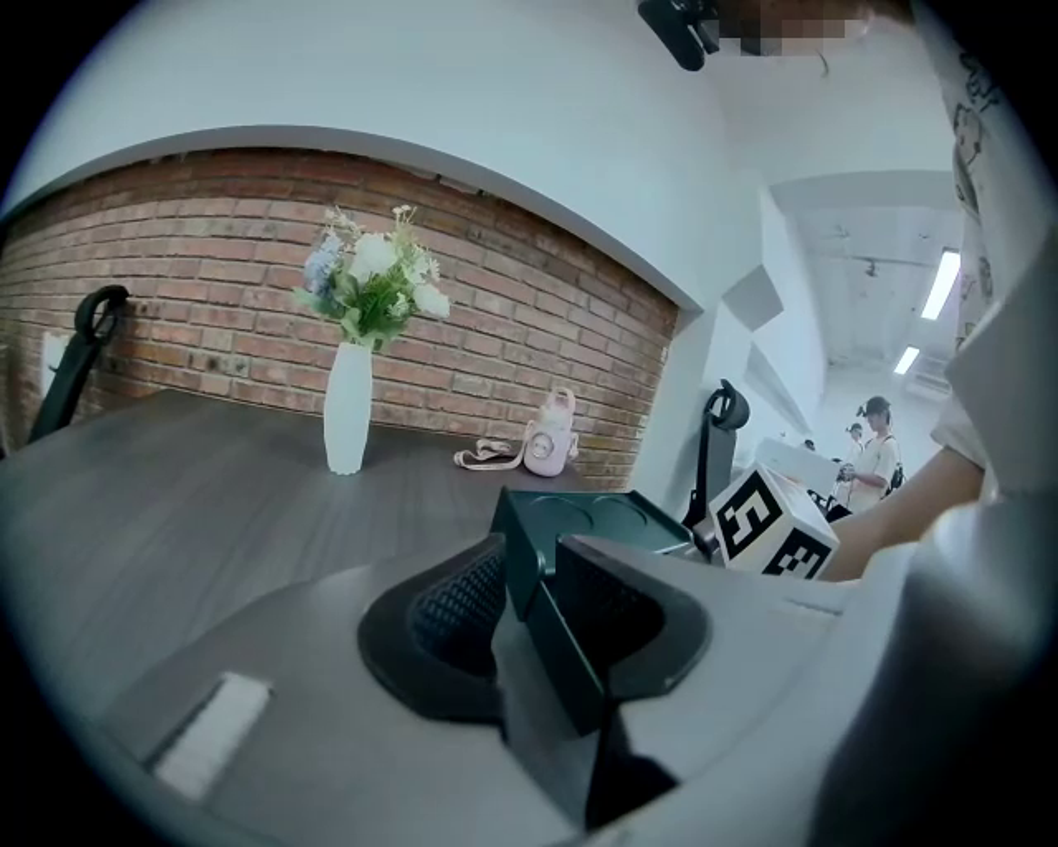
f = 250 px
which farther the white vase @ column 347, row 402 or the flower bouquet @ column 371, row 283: the white vase
